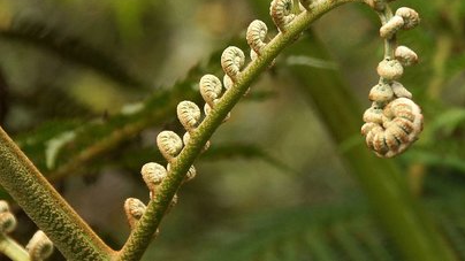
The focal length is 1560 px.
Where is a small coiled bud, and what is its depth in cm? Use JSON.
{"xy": [394, 128], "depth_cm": 52.0}
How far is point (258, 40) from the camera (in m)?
0.555
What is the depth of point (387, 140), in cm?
52.1
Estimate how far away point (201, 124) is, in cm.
56.7
